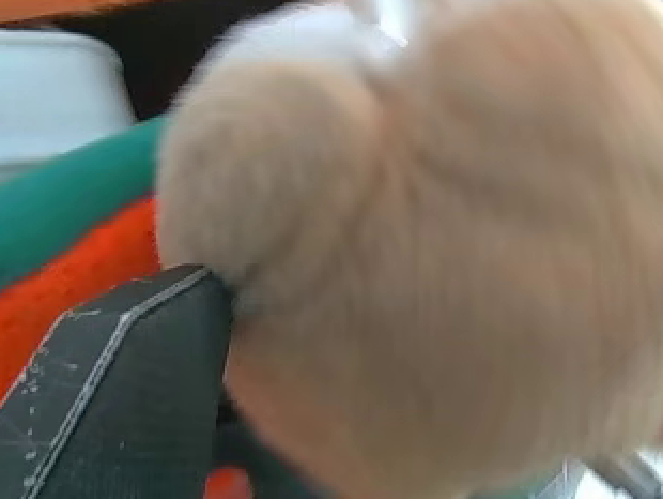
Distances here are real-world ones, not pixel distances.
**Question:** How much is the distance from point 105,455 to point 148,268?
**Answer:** 0.044 m

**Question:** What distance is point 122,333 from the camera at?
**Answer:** 0.078 m

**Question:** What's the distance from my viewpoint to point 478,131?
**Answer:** 0.094 m

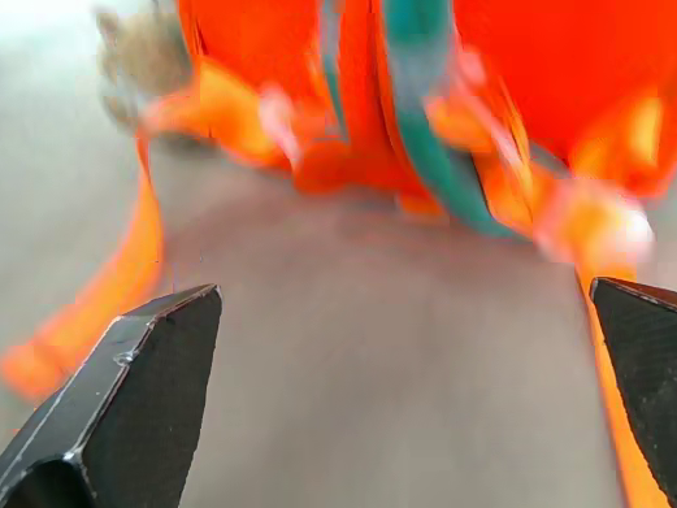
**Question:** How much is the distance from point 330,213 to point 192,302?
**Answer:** 0.160 m

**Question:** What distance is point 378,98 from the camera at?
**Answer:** 0.181 m

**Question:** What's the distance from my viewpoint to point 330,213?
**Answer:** 0.246 m

